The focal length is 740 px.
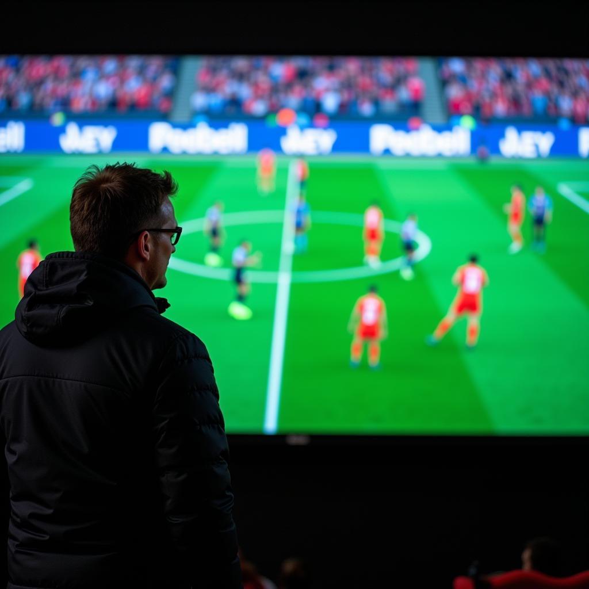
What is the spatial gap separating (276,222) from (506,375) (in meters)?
1.99

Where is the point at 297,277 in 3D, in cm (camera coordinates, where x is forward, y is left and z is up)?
(576, -2, 13)

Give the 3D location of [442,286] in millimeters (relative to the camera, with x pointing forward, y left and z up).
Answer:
(5242, -1046, 59)

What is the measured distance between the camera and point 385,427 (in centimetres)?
470

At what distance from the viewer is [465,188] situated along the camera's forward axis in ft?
17.6

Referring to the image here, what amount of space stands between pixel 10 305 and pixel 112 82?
5.25ft

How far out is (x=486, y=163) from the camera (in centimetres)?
507

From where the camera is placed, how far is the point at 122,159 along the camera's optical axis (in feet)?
16.5

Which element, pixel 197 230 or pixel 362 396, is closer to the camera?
pixel 362 396

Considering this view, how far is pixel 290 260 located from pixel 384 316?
123 centimetres

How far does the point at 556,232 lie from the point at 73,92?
3372mm

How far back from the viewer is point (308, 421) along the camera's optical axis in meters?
4.75

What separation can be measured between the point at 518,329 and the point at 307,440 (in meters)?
1.65

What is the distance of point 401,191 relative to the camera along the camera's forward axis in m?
5.65

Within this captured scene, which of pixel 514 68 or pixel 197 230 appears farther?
pixel 197 230

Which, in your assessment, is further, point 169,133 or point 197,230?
point 197,230

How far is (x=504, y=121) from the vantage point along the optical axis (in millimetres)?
5102

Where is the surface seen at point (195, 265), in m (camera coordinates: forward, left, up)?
(5.95, 0.80, 0.23)

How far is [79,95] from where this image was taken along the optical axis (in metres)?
4.93

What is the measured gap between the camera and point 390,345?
5.12m

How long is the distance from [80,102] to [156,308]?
363 cm
